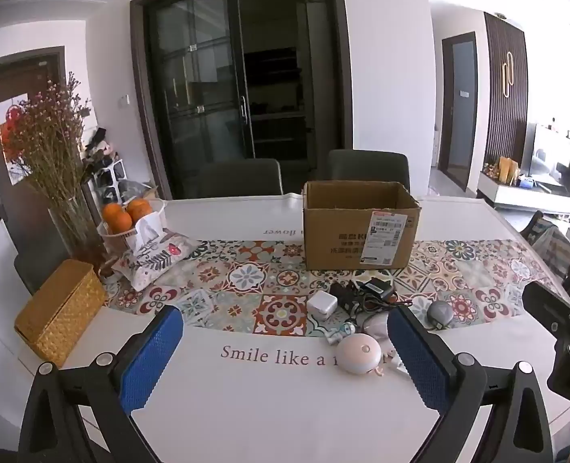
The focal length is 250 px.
The spot at [274, 250] is at a depth of 62.3 centimeters.
The picture puts the spot at [198, 254] at a depth of 63.1 centimeters.
The camera sees the spot at [358, 137] at a depth of 152.3 centimeters.
